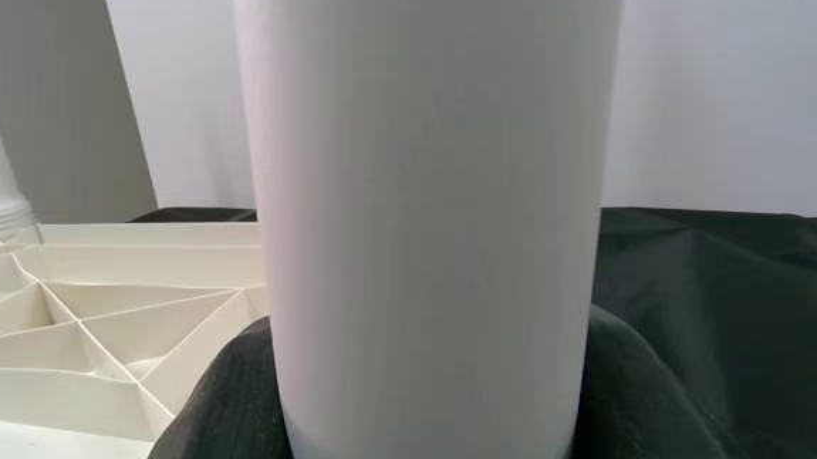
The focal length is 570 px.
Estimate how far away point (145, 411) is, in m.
0.254
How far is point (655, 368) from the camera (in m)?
0.063
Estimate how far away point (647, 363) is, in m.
0.064
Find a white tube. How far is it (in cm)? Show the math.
Location: (444, 425)
Endpoints: (269, 277), (590, 277)
Apparent size = 590 - 269 = 321 px
Physical size ≈ 3.3 cm
Depth = focal length * physical size / apparent size = 570 * 3.3 / 321 = 5.9 cm
